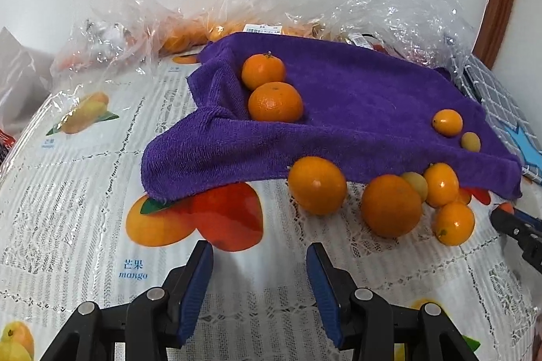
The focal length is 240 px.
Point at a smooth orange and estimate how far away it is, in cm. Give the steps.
Location: (274, 100)
Edge pixels: (248, 100), (302, 103)
Size in the image = √((302 − 248)² + (103 − 100)²) = 54 px
True size ≈ 4.1 cm
Distance = focal length × true size ÷ size in the image = 240 × 4.1 ÷ 54 = 18.2 cm
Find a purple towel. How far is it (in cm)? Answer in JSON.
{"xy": [370, 105], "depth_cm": 23.0}
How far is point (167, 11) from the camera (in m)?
0.26
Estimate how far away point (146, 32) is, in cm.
23.6
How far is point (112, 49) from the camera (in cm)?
22.2
